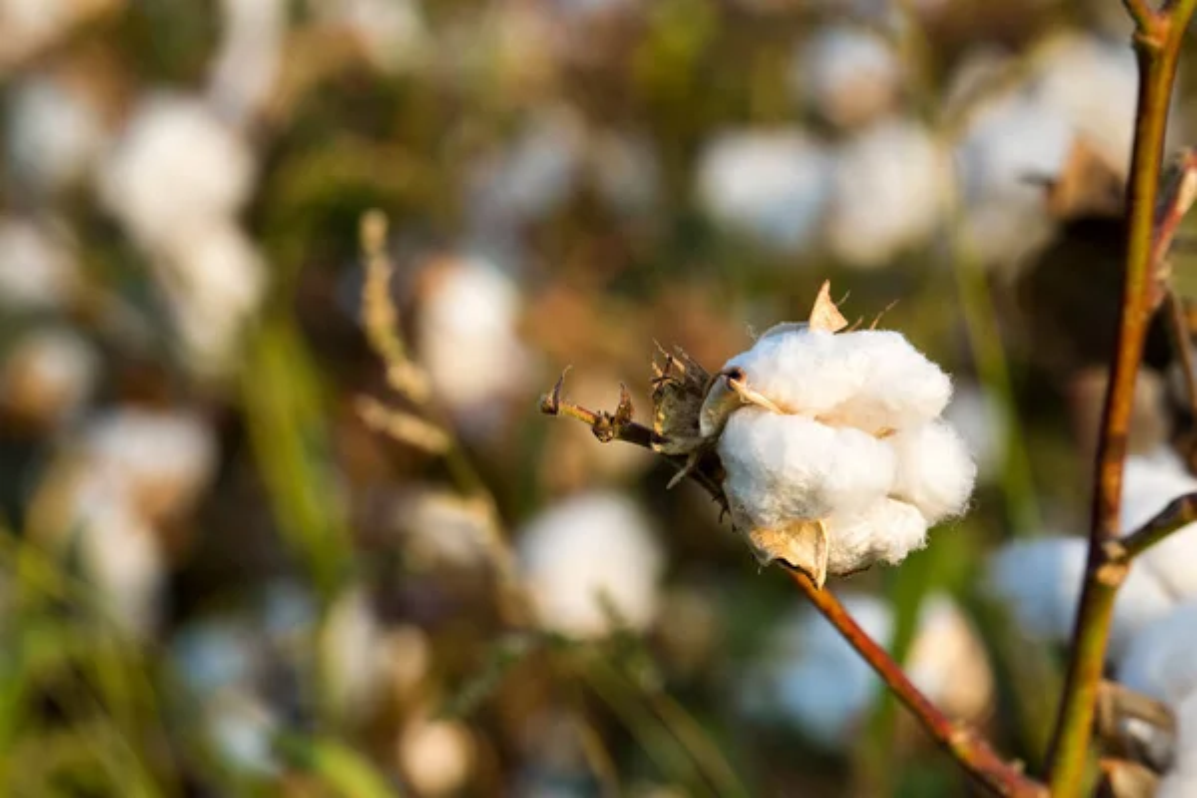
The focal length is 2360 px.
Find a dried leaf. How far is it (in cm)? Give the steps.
Location: (795, 547)
Opposite edges: (745, 533), (826, 557)
Size in pixels = √((826 - 745)² + (557 - 533)²) = 84 px
Physical size ≈ 2.3 cm
Distance = focal length · physical size / size in pixels = 2360 · 2.3 / 84 = 64.6 cm
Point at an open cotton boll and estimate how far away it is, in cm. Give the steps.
Location: (846, 378)
Opposite edges: (731, 360), (950, 394)
Size in pixels = √((950 - 731)² + (394 - 360)²) = 222 px
Physical size ≈ 5.9 cm
Distance = focal length · physical size / size in pixels = 2360 · 5.9 / 222 = 62.7 cm
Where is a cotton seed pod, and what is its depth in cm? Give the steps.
Location: (836, 443)
Opposite edges: (753, 348), (920, 543)
Size in pixels = √((920 - 753)² + (543 - 348)²) = 257 px
Physical size ≈ 6.9 cm
Distance = focal length · physical size / size in pixels = 2360 · 6.9 / 257 = 63.4 cm
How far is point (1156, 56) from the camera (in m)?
0.693
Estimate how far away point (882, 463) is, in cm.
62.4
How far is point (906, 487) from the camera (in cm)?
63.3
